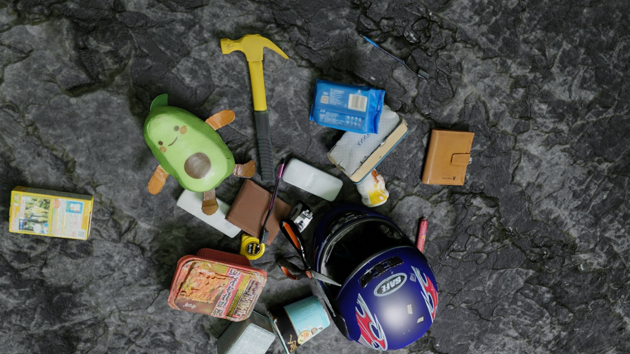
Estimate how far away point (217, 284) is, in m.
0.93
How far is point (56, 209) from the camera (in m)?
0.87
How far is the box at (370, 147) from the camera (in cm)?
95.7
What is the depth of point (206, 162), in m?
0.84
